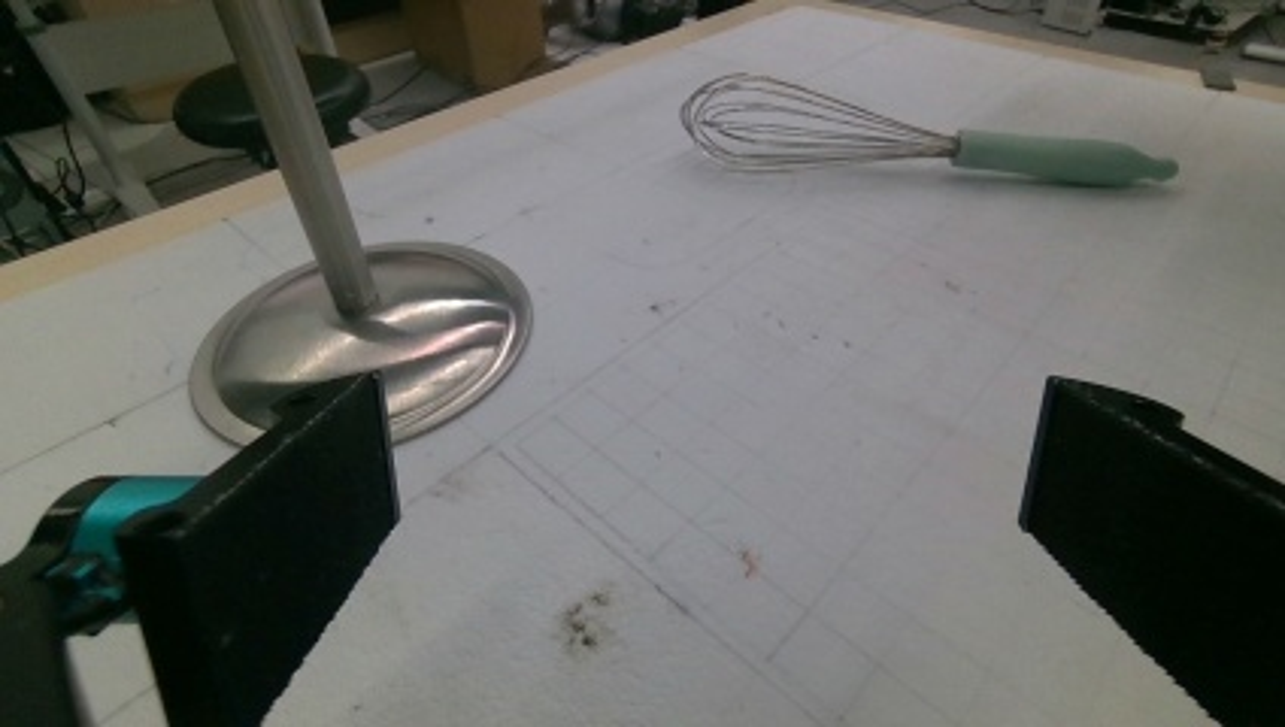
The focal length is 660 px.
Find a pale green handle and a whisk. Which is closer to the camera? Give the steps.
Pale green handle: at (1086, 162), depth ~ 38.1 cm
Whisk: at (765, 125), depth ~ 46.6 cm
Comparison: 38.1 < 46.6
Closer: pale green handle
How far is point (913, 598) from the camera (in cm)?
20.3
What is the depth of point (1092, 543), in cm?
7.8
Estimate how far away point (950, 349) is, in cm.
28.8
